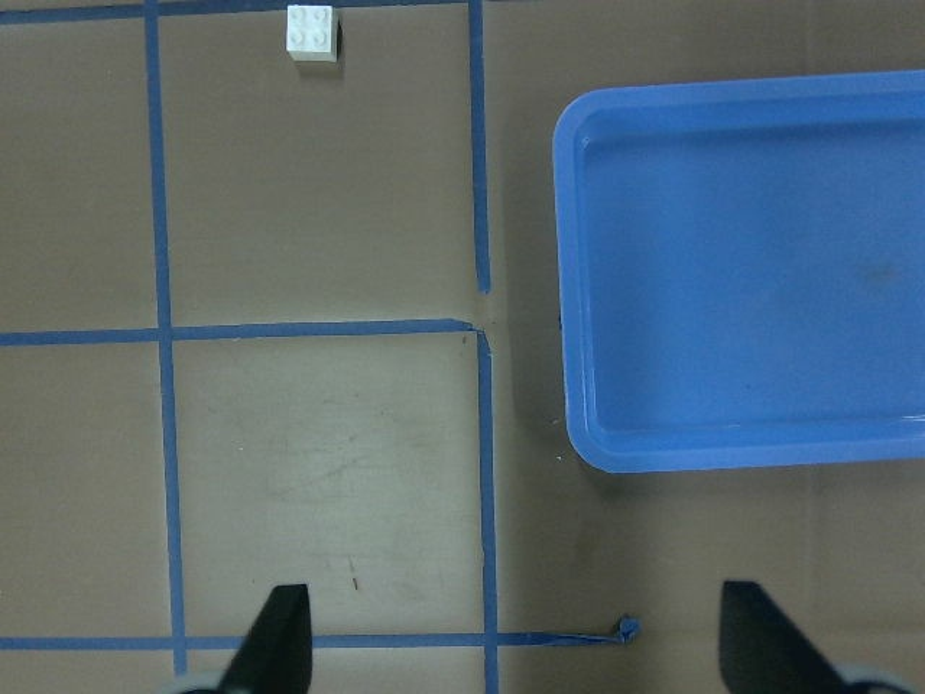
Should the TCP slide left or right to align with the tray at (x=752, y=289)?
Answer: right
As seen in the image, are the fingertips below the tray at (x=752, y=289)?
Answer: yes
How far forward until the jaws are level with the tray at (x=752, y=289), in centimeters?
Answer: 34.2 cm
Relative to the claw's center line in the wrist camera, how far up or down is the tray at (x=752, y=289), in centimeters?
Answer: 6.3 cm up
